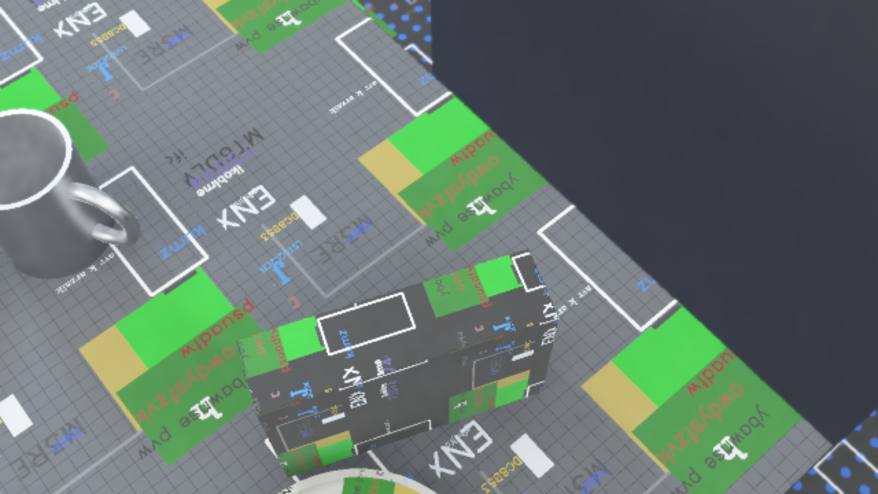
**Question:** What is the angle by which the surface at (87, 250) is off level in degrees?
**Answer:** 90 deg

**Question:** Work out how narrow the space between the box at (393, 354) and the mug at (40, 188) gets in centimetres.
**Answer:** 13 cm

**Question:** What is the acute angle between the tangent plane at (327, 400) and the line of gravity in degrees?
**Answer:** 1 deg

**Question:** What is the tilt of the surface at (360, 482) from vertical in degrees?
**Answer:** 26 deg

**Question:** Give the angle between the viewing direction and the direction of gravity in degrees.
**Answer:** 30 deg

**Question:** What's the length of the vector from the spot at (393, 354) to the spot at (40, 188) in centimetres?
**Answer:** 31 cm

